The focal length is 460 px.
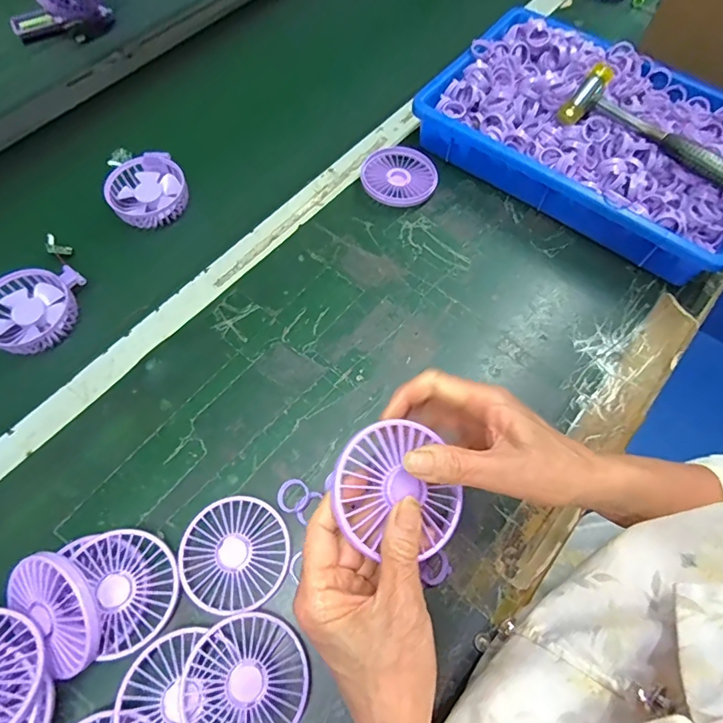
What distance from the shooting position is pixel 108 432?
41.9 centimetres

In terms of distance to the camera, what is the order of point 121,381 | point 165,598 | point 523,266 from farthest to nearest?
point 523,266 → point 121,381 → point 165,598

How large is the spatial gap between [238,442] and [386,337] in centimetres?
17.4

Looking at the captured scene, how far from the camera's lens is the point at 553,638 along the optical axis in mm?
258

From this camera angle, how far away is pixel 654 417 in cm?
103.2

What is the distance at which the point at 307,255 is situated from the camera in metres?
0.504

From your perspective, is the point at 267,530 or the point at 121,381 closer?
the point at 267,530

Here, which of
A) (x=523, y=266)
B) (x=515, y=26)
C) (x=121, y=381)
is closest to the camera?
(x=121, y=381)

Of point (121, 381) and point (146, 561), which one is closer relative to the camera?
point (146, 561)

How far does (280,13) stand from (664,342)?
2.741 ft

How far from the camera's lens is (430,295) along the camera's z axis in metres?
0.487

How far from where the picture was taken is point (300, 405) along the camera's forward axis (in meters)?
0.434

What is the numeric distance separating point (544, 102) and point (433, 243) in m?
0.199

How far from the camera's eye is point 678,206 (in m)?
0.464

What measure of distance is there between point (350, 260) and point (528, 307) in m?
0.195

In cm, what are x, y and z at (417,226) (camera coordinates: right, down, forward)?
(6.3, -15.3, 52.3)

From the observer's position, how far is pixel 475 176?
55.1 centimetres

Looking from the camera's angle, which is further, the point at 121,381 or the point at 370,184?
the point at 370,184

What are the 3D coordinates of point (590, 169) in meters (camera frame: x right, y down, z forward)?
(0.243, -0.204, 0.490)

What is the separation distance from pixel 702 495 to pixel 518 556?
14.7cm

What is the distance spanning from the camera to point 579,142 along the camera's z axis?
489 mm

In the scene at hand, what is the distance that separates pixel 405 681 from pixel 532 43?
66.3 centimetres

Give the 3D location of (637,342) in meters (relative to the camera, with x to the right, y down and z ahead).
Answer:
(0.279, -0.019, 0.467)
